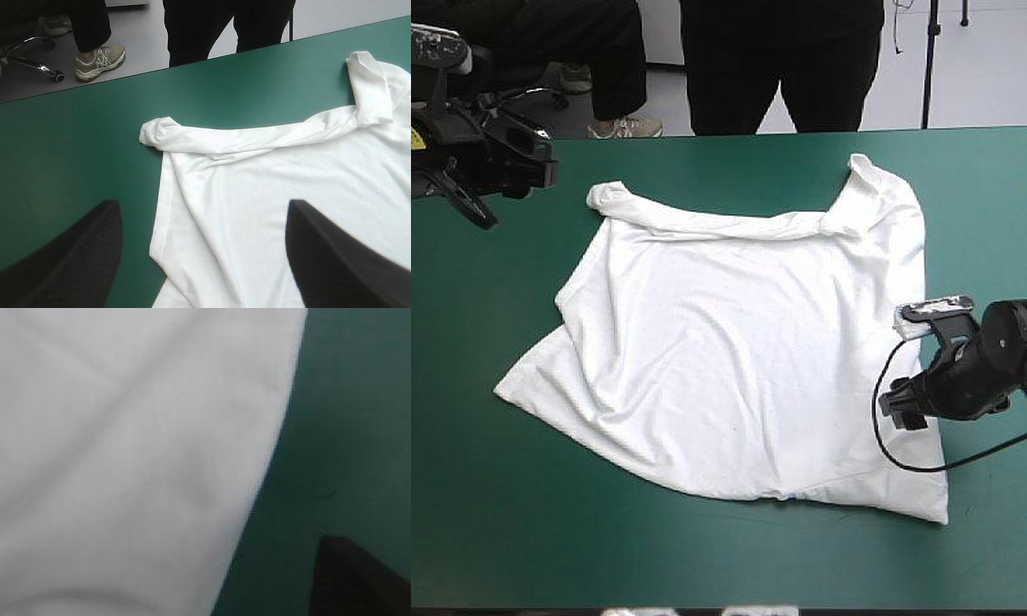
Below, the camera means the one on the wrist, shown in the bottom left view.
Figure out whether the T-shirt at pixel (30, 348) lies left or right of the hand.
A) right
B) left
Answer: B
how much further does the gripper need to advance to be level with the T-shirt at pixel (30, 348)
A) 0.227 m
B) 0.114 m
C) 0.057 m
D) 0.029 m
Answer: C
in the cam frame, jaws up or down toward the T-shirt at pixel (30, 348)
A) down
B) up
Answer: B
